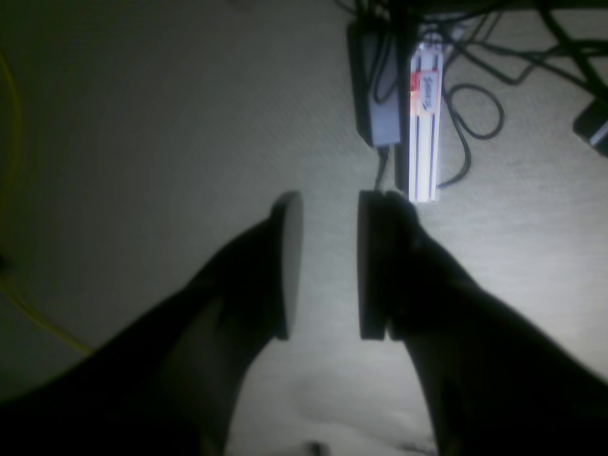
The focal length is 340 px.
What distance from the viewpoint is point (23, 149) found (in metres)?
0.342

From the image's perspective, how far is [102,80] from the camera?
30.9cm

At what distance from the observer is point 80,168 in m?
0.348

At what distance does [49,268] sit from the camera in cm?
40.5

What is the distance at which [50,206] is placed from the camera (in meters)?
0.369

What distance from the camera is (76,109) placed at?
12.70 inches

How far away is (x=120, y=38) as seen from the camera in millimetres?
293

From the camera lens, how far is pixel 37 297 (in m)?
0.426
